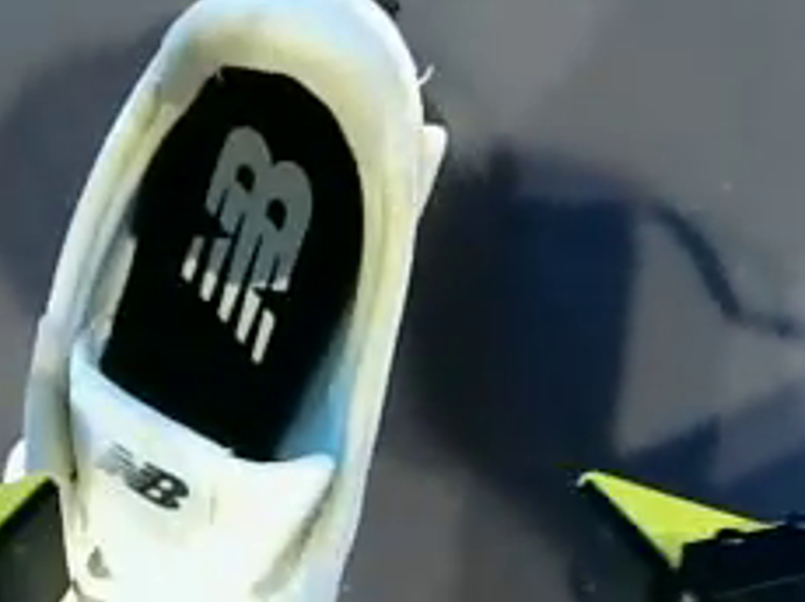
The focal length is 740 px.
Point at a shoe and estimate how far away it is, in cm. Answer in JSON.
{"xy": [208, 509], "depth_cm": 13.8}
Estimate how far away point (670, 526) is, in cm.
8.3
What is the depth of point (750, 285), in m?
0.247
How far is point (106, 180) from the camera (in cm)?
15.7
